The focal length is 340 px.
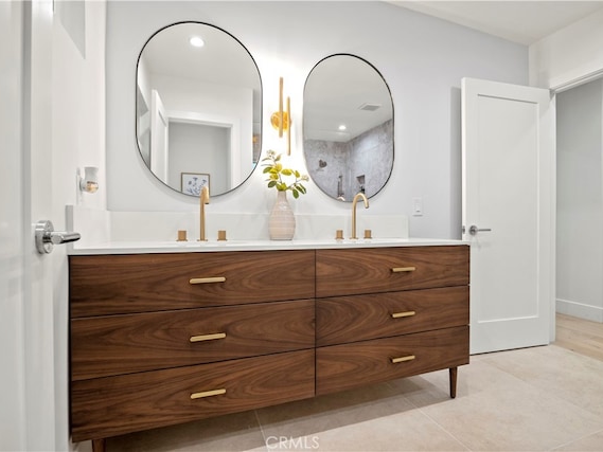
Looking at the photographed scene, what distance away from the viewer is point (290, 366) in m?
1.43

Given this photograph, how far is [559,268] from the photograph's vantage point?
11.5ft

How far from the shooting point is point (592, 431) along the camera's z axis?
1.48 meters

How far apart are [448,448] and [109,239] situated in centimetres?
179

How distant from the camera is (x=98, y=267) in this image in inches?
46.6

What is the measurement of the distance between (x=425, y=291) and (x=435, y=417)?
60 cm

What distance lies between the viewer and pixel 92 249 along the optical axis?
1.18m

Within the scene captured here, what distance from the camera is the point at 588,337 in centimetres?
272

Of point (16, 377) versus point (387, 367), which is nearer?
point (16, 377)

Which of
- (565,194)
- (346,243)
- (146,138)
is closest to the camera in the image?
(346,243)

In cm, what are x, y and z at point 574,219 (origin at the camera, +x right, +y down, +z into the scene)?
(276, -6, 340)

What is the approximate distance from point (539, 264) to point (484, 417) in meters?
1.48

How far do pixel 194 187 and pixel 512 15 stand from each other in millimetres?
2487

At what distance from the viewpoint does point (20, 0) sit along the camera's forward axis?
62cm

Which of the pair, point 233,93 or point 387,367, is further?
point 233,93

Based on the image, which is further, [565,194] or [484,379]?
[565,194]

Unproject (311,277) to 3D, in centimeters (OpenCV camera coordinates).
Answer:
(4, 22, 145)

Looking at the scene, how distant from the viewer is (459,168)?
2.52 meters

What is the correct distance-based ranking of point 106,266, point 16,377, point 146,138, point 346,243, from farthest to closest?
point 146,138
point 346,243
point 106,266
point 16,377

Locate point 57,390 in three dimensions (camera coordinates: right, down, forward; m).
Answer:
(-0.75, 0.50, 1.08)

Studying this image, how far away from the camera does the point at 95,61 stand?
1596mm

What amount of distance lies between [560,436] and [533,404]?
27 centimetres

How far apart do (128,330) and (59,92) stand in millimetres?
823
